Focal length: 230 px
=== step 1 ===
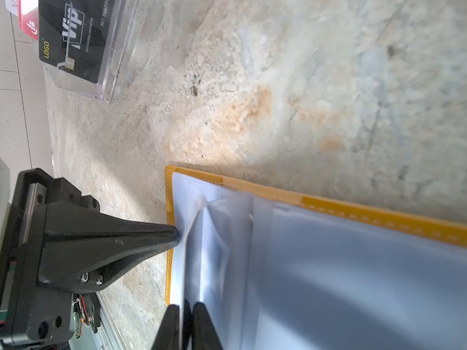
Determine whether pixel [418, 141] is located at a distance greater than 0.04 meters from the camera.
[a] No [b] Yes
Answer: [b]
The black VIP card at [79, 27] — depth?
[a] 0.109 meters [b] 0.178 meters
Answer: [b]
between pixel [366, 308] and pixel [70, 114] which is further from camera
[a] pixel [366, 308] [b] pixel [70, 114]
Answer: [b]
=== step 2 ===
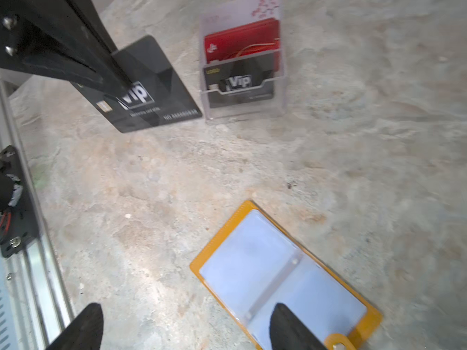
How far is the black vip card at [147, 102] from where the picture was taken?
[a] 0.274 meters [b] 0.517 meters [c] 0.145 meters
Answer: [c]
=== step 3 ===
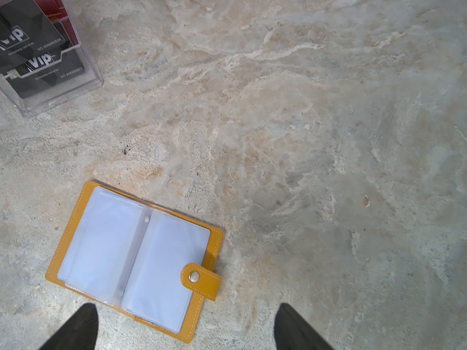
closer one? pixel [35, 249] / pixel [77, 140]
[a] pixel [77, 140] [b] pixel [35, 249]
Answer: [b]
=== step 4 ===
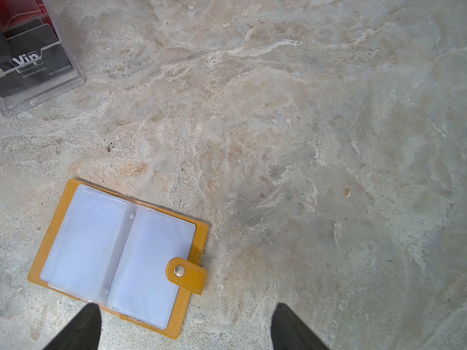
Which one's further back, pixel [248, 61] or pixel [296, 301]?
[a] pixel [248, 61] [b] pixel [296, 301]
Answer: [a]
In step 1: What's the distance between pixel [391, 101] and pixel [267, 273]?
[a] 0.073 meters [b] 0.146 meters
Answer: [a]
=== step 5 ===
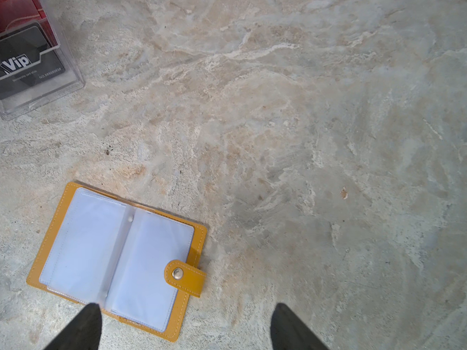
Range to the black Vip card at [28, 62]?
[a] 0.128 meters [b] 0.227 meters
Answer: [b]
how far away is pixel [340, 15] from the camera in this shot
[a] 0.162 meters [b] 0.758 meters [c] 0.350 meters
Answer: [c]
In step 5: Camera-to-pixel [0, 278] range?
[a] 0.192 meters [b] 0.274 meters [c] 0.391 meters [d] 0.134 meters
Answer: [a]
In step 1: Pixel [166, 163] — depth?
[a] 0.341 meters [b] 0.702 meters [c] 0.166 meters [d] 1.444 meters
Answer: [c]
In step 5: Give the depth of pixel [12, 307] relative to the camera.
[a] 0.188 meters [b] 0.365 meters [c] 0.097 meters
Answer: [a]
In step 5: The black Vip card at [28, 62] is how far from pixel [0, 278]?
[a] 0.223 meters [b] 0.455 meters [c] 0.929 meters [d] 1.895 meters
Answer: [a]
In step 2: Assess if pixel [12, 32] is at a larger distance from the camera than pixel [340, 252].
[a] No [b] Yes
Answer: [a]
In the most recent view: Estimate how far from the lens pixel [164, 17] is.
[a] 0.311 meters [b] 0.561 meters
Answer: [a]
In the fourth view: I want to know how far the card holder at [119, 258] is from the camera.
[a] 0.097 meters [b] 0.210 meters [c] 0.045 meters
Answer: [b]
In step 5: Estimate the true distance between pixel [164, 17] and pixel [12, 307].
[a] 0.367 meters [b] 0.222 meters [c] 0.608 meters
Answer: [a]
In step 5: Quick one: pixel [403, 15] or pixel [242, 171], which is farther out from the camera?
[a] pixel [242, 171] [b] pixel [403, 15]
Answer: [b]
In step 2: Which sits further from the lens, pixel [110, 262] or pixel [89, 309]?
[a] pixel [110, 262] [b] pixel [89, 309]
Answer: [a]
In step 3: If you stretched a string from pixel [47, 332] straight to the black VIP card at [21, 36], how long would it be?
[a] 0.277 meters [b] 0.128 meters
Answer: [a]
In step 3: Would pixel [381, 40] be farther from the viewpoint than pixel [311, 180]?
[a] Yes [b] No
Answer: [a]
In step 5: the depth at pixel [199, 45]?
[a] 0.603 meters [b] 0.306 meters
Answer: [b]
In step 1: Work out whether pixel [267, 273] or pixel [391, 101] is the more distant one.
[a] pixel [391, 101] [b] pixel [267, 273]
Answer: [b]
